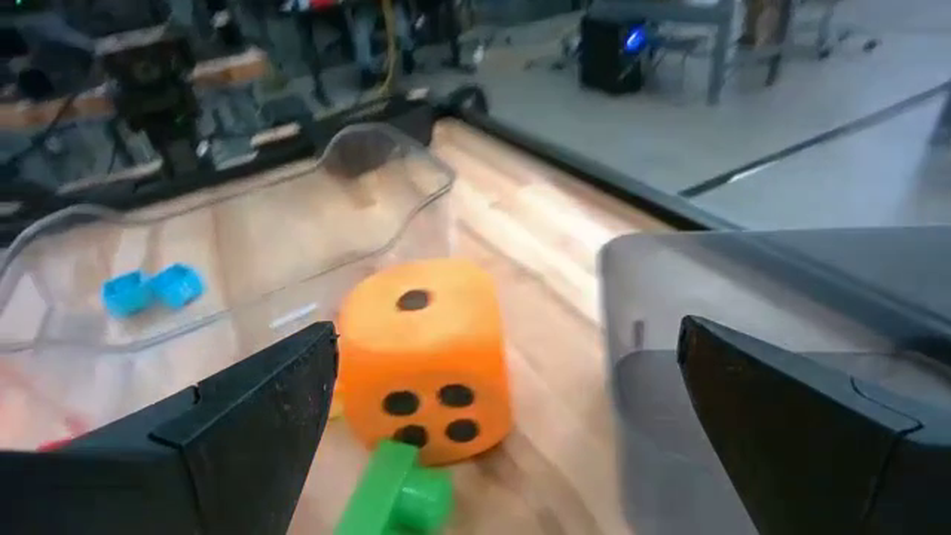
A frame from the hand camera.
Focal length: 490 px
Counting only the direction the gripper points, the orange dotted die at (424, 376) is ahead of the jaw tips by 9 cm.
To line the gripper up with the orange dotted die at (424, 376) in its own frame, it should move 3 cm to the left and 7 cm down.
